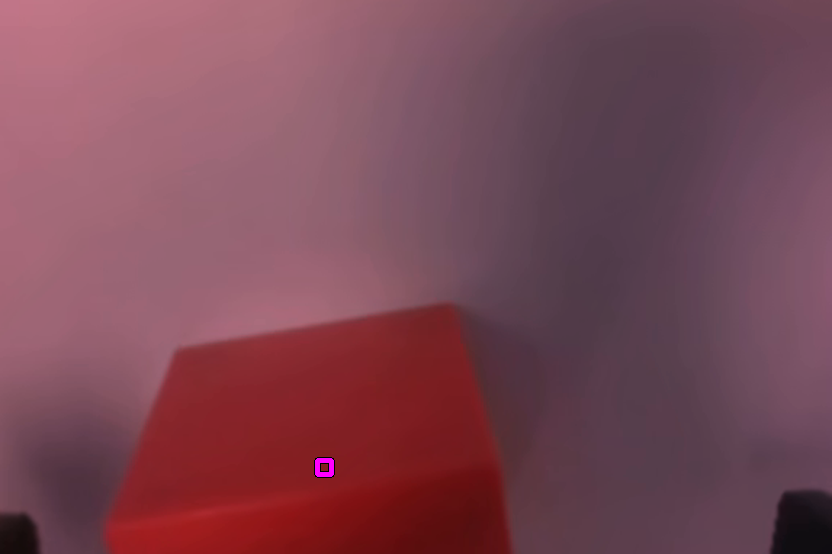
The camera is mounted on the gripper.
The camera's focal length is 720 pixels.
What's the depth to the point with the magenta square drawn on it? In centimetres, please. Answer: 9.0
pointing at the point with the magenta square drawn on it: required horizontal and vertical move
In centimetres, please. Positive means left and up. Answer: +1.1, +2.6
